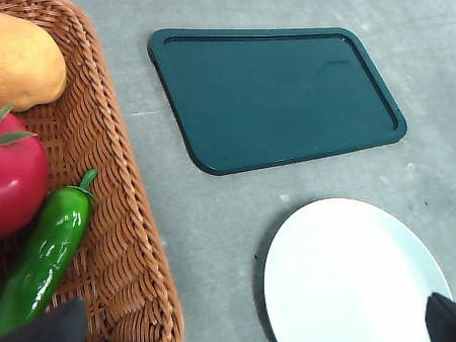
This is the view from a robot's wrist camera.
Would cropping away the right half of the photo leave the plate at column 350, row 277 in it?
No.
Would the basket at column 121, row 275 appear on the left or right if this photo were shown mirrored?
Right.
